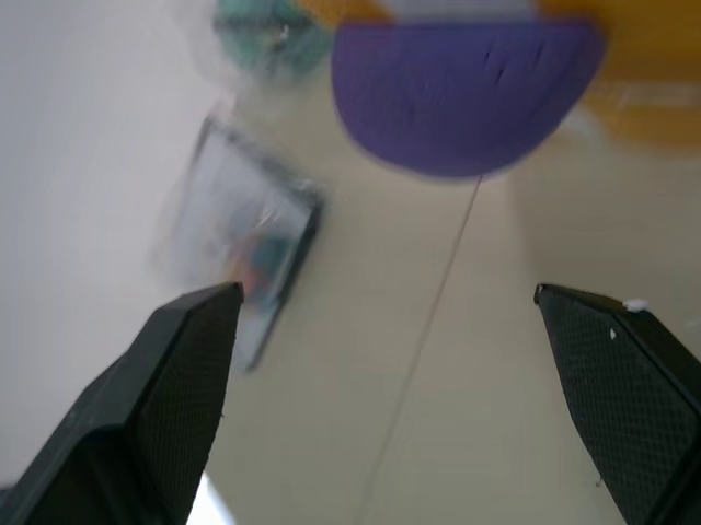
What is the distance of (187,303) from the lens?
0.079 m

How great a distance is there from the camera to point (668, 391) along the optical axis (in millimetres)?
62

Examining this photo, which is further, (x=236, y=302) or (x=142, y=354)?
(x=236, y=302)

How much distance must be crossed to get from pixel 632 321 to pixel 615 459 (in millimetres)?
24

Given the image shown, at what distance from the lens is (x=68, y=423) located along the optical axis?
0.057 m

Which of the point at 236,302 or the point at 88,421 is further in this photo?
the point at 236,302

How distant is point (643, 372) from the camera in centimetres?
6.6

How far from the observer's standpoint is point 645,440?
0.065m

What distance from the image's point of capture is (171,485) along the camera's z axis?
0.064 m

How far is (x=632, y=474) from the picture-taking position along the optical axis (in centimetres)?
6.8

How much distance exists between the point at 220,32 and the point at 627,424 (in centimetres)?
53.4

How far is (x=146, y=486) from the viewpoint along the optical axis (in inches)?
2.38

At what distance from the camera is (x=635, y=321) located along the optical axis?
0.239ft

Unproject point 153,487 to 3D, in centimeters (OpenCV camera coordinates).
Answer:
(-2.8, 3.2, 6.1)

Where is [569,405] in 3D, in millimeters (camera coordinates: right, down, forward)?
(46, 30, 89)

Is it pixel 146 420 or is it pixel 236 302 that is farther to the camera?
pixel 236 302

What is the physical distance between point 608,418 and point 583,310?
20 mm

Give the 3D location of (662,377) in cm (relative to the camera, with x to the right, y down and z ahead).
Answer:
(4.6, 1.7, 6.3)

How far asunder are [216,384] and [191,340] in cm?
1.5

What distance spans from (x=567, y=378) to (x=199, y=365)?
0.073 m

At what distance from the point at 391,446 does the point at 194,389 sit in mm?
218
